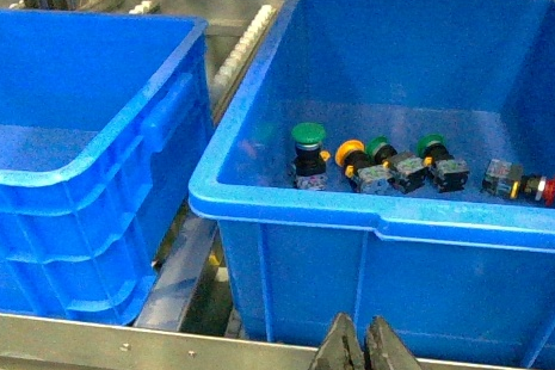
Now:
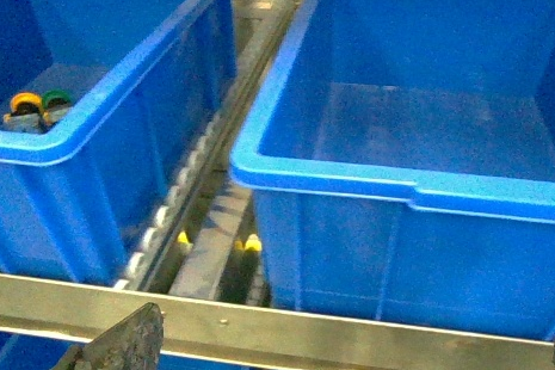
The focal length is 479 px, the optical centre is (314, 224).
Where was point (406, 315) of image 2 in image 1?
hidden
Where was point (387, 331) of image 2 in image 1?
hidden
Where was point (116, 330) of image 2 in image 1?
on the gripper
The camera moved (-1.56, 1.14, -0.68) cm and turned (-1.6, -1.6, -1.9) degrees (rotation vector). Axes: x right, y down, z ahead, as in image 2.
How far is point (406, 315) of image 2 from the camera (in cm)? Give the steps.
Match in image 1: hidden, so can't triangulate
Depth by eye ≈ 39.7 cm
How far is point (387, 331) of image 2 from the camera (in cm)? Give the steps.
Match in image 1: hidden, so can't triangulate
Depth by eye ≈ 37.1 cm
